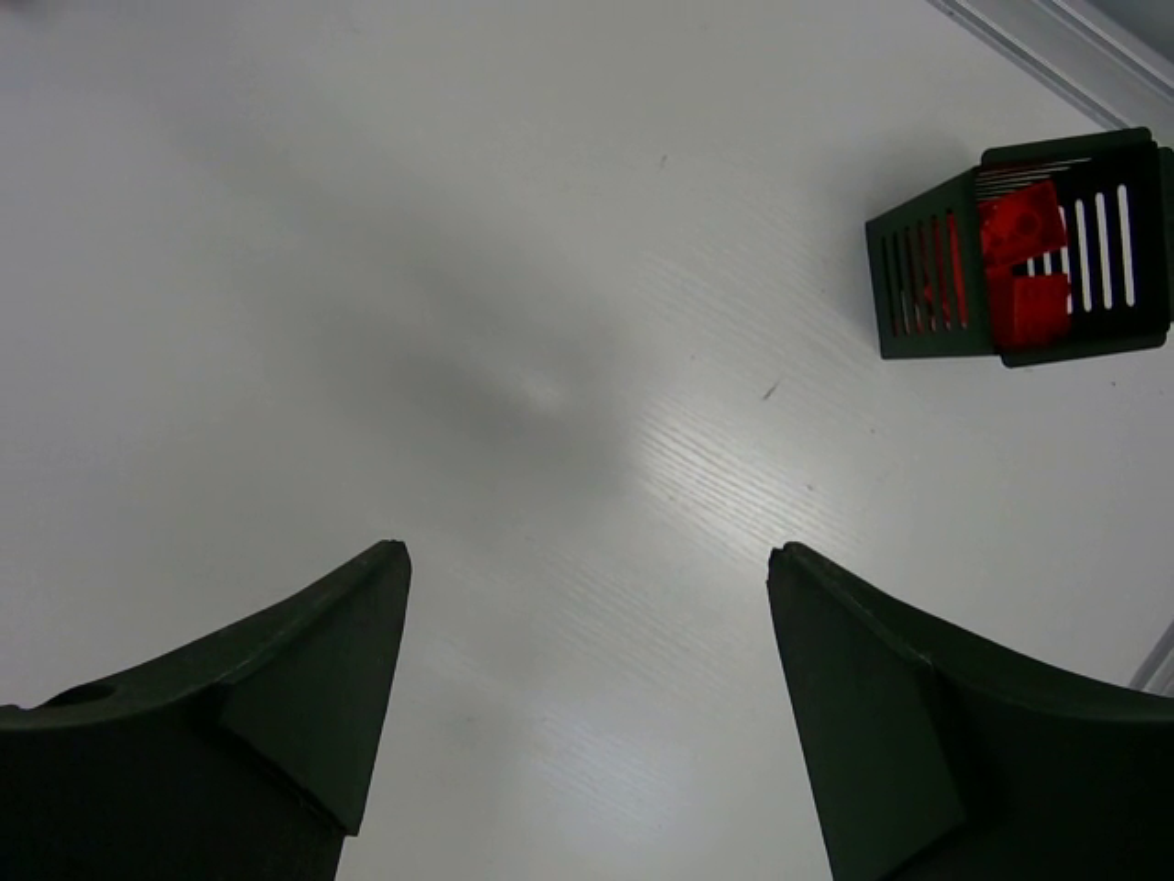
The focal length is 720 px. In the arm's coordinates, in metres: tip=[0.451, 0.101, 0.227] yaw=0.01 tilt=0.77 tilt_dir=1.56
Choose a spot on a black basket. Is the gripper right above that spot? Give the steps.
Black basket: pixel (1114, 178)
Where the gripper would land: (582, 452)
Offset right in the picture ~ 0.224 m
Offset up in the picture ~ 0.121 m
Picture right, in the arm's axes = (cos(yaw), sin(yaw)) = (cos(0.01), sin(0.01)) = (1.000, 0.010)
Picture up, in the arm's axes = (-sin(yaw), cos(yaw)) = (-0.010, 1.000)
Move = offset right * picture right + offset up * picture up = 0.224 * (1.000, 0.010) + 0.121 * (-0.010, 1.000) = (0.223, 0.123) m
New position = tip + move = (0.451, 0.101) + (0.223, 0.123) = (0.674, 0.224) m
Length of the move = sqrt(0.223**2 + 0.123**2) = 0.255 m
Lined up (within 0.02 m)? 0.255 >= 0.02, so no
